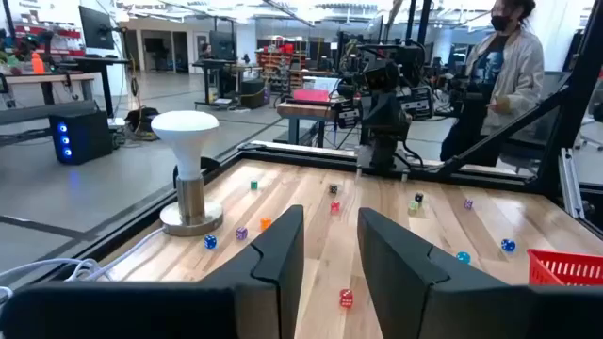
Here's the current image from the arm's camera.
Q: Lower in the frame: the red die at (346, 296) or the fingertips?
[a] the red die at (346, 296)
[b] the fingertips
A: [a] the red die at (346, 296)
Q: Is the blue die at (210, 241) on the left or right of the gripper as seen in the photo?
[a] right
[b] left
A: [b] left
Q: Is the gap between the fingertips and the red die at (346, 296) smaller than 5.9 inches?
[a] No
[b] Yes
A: [a] No
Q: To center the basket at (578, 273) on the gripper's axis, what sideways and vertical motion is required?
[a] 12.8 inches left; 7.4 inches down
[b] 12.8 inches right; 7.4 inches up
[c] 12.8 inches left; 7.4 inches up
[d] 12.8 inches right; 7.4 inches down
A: [d] 12.8 inches right; 7.4 inches down
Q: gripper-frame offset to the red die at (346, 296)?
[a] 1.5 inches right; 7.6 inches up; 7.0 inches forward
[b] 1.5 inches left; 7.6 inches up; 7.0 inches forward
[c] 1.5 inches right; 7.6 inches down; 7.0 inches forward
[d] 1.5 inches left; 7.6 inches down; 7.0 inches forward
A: [c] 1.5 inches right; 7.6 inches down; 7.0 inches forward
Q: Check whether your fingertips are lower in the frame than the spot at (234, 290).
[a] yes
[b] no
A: [b] no
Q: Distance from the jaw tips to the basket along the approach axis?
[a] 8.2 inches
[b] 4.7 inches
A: [a] 8.2 inches
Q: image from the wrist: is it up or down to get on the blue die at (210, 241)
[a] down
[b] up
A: [a] down
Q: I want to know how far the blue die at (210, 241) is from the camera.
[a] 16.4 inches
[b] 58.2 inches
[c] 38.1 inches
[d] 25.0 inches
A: [a] 16.4 inches
